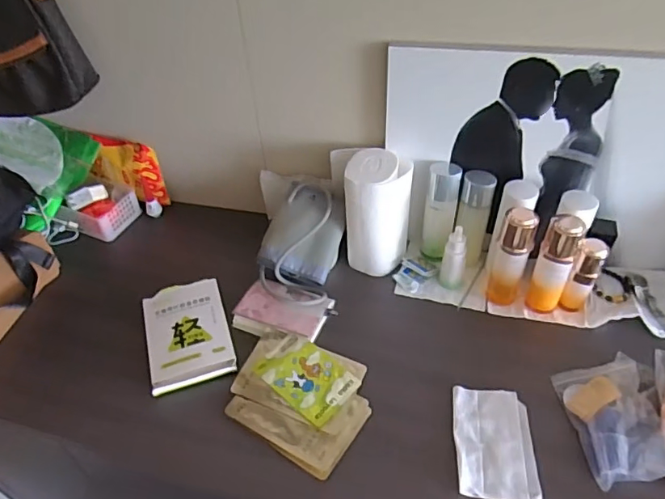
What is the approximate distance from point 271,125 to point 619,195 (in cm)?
75.0

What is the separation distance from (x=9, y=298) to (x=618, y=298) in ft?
3.00

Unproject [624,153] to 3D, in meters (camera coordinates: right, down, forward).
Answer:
(0.596, -0.198, 1.089)

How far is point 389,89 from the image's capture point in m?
0.71

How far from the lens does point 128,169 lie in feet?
3.09

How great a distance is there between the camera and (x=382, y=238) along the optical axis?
2.630 ft

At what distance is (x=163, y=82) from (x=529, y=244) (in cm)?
62.3

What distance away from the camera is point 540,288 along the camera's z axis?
75.7 cm

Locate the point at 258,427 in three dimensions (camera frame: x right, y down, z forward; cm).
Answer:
(-9.5, 22.9, 65.5)

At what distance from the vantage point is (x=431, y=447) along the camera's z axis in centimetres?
63.2

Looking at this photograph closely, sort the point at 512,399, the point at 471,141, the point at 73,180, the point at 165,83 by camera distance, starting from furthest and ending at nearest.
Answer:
the point at 73,180 > the point at 165,83 > the point at 471,141 > the point at 512,399

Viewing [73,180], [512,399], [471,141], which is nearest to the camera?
[512,399]

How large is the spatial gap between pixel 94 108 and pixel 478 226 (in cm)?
69.4

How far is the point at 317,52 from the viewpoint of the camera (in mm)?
735

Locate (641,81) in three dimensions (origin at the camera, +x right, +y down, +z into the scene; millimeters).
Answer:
(588, -322, 1016)

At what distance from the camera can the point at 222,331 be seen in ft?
2.48

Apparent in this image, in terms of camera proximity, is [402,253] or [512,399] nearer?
[512,399]

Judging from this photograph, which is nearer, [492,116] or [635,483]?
[635,483]

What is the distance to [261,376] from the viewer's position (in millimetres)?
698

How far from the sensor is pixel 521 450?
632 mm

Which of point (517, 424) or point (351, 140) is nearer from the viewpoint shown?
point (517, 424)

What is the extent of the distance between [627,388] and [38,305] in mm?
961

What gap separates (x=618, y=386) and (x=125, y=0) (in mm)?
855
